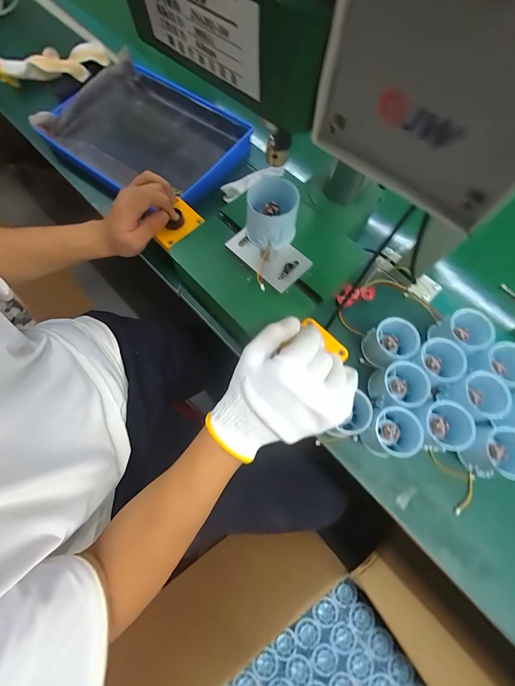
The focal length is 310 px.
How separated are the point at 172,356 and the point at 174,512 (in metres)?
0.319

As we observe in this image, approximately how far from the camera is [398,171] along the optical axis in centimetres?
13.2

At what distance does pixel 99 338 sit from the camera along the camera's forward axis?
530mm

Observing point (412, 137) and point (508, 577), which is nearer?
point (412, 137)

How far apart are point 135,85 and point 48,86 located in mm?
182

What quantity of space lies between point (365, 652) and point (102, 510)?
711 mm

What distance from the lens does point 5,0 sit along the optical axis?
66.9 centimetres

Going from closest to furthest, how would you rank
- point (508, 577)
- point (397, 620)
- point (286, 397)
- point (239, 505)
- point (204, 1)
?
1. point (204, 1)
2. point (286, 397)
3. point (508, 577)
4. point (239, 505)
5. point (397, 620)

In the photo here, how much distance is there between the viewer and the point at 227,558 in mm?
696

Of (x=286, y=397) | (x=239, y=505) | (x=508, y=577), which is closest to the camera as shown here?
(x=286, y=397)

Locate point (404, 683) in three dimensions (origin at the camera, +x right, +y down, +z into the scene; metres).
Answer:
(0.319, 0.743, 0.730)

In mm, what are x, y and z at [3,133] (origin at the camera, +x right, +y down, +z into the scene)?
(-987, -813, 1097)

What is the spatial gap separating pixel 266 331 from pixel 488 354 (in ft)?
0.920

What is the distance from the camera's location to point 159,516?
1.065 feet

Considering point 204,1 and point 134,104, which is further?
point 134,104

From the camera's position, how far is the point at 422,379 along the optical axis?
388 millimetres

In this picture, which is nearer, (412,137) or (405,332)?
(412,137)

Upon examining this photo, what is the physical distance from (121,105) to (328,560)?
980 millimetres

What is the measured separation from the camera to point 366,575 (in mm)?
617

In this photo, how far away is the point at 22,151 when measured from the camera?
111.8 cm

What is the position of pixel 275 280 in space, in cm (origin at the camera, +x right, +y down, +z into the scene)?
(2.1, -8.0, 38.2)

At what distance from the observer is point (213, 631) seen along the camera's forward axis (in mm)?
613

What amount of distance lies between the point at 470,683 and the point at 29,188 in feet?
7.093
